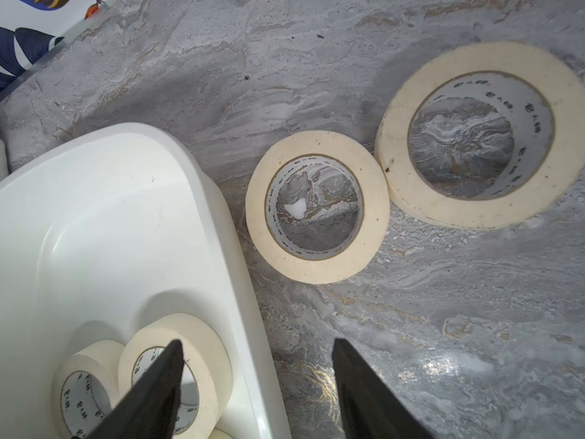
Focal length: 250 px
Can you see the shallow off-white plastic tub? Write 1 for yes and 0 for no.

1

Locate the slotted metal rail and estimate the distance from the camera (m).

I don't see any slotted metal rail in this image.

